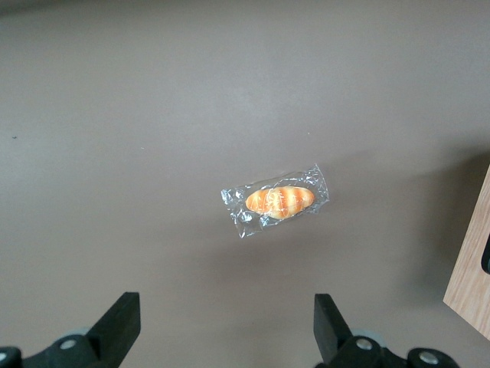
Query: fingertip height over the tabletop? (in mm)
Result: 434 mm
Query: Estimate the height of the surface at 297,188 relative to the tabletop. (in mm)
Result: 22 mm
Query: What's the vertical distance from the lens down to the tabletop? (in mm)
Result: 589 mm
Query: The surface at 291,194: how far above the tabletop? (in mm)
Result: 34 mm
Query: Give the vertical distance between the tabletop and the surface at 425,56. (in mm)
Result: 0 mm
